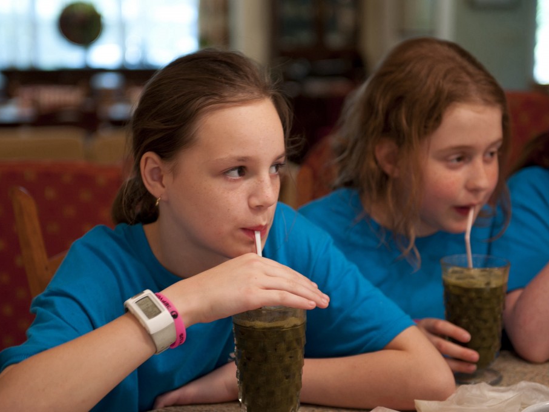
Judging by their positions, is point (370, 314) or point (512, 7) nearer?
point (370, 314)

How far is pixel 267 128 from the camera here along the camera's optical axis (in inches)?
37.2

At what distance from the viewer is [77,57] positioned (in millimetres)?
9415

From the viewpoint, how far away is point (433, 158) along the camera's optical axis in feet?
4.15

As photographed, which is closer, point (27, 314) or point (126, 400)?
point (126, 400)

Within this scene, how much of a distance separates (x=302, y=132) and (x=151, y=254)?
1.25 ft

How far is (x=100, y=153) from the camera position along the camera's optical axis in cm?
320

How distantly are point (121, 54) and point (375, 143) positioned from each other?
343 inches

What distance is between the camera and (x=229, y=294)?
0.86 metres

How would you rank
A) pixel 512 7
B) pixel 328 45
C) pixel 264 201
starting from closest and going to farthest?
pixel 264 201 < pixel 512 7 < pixel 328 45

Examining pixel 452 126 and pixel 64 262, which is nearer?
pixel 64 262

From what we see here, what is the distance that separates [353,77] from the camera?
29.0 feet

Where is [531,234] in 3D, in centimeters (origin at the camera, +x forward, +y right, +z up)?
(139, 56, -6)

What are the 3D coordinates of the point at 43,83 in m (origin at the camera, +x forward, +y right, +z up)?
(9.27, -3.34, 1.77)

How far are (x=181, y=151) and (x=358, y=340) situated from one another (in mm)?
437

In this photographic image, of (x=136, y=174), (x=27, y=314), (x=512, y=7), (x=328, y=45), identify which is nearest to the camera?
(x=136, y=174)

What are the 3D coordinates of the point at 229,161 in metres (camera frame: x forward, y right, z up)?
(0.92, -0.06, 0.06)

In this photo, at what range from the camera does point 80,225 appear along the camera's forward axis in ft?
7.01

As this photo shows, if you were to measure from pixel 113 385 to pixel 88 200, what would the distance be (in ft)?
4.37

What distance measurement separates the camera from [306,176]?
1.63 metres

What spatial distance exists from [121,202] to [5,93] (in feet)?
26.8

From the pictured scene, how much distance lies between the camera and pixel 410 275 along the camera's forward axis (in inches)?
53.7

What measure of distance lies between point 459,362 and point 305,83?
24.7ft
